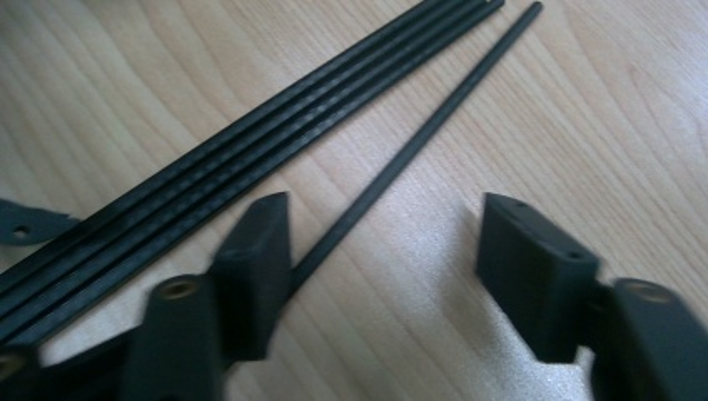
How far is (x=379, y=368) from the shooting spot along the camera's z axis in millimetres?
100

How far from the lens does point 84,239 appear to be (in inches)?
4.12

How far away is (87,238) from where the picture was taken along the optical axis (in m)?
0.10

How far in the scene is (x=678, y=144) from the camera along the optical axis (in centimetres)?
11.6

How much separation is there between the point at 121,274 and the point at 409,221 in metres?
0.08

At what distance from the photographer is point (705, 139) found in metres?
0.12

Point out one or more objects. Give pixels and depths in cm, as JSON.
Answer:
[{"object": "single thin black rod", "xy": [418, 142], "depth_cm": 11.5}]

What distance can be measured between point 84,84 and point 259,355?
113mm

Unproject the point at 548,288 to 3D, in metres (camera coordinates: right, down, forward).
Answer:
(0.035, 0.016, 0.066)

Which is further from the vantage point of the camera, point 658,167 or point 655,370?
point 658,167

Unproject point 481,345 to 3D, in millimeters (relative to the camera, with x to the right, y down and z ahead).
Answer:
(36, 41, 101)

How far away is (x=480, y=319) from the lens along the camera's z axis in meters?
0.10

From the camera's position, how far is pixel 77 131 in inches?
4.64

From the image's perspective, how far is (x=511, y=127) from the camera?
0.12 metres

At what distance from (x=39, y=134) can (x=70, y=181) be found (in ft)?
0.07

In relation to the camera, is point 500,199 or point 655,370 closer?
point 655,370

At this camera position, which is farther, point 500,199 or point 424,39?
point 424,39

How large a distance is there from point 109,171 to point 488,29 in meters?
0.14
